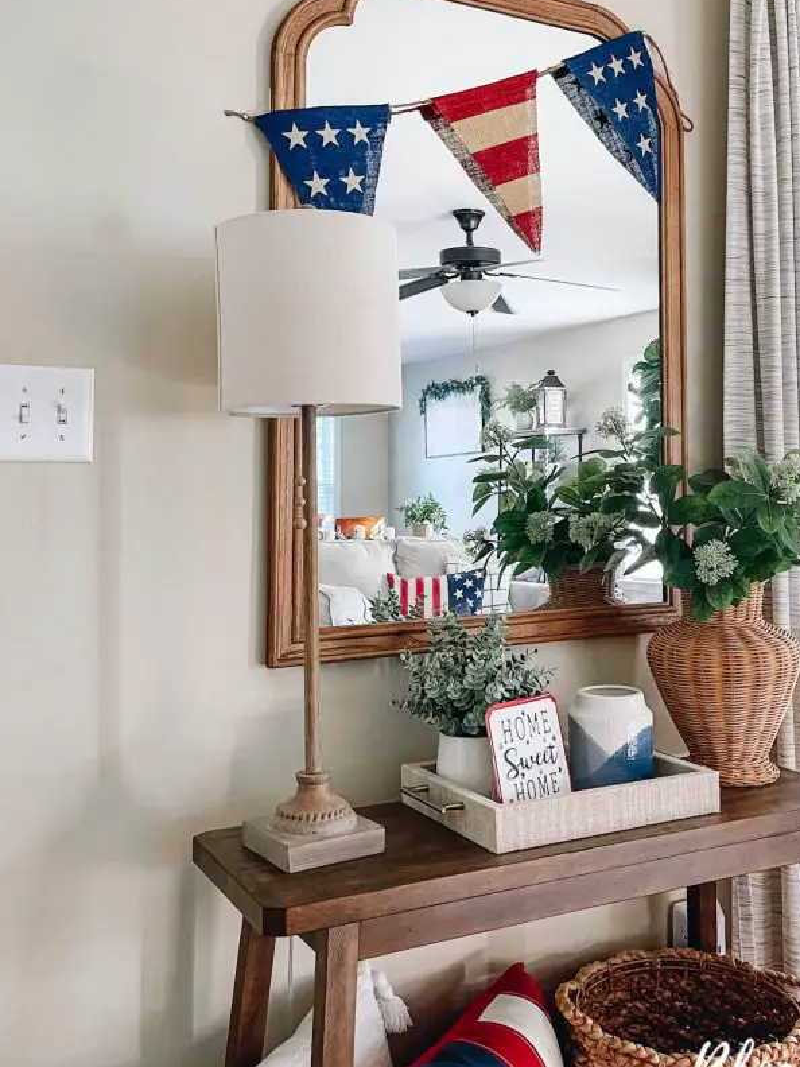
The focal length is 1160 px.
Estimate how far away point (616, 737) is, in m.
1.664
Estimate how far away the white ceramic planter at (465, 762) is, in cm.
161.0
